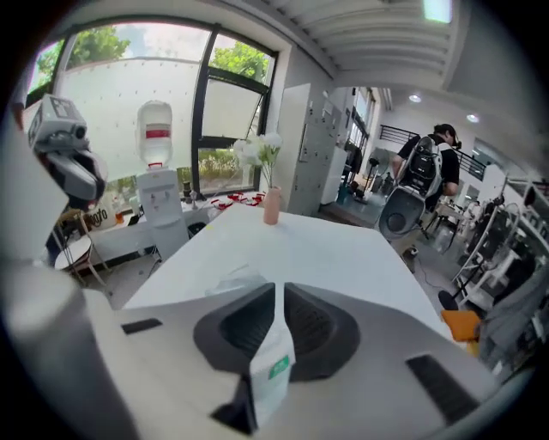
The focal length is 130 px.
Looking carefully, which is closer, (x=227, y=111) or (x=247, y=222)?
(x=247, y=222)

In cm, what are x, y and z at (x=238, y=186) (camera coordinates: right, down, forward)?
(-63.1, -49.0, 196.5)

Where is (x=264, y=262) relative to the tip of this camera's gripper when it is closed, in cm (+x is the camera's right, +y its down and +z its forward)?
(-2.8, 6.0, 20.4)

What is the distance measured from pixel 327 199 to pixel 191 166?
222.4 centimetres

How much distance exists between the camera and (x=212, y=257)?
293 mm

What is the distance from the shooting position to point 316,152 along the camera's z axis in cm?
157.9

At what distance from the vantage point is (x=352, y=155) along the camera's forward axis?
2913 millimetres

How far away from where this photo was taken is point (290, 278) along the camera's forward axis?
10.97 inches

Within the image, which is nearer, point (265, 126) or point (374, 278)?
point (374, 278)

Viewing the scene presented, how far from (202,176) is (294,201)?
126.3 cm

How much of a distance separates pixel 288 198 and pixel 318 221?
3.666 ft

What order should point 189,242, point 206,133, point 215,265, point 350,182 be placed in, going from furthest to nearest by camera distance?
point 350,182 → point 206,133 → point 189,242 → point 215,265

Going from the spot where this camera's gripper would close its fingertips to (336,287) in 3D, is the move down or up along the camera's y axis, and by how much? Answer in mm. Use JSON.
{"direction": "down", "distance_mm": 112}

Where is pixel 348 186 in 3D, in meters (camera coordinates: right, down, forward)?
(2.043, -0.904, 3.452)

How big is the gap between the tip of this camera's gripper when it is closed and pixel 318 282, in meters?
0.221

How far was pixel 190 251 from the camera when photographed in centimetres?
29.1

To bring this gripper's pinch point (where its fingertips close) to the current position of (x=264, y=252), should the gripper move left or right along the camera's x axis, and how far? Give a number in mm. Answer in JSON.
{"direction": "left", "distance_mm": 31}

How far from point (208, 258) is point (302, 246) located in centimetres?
26.6

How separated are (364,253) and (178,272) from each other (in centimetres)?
53.9

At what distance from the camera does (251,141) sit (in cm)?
33.9

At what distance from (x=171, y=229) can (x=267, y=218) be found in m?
0.984

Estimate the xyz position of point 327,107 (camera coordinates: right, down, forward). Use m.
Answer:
(0.634, -1.428, 1.331)

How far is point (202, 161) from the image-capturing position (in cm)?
140.6

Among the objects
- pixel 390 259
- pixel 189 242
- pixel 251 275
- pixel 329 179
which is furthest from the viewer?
pixel 329 179

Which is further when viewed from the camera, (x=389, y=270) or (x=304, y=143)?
(x=304, y=143)

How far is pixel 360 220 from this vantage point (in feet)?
6.760

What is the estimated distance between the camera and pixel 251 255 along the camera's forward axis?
0.324 metres
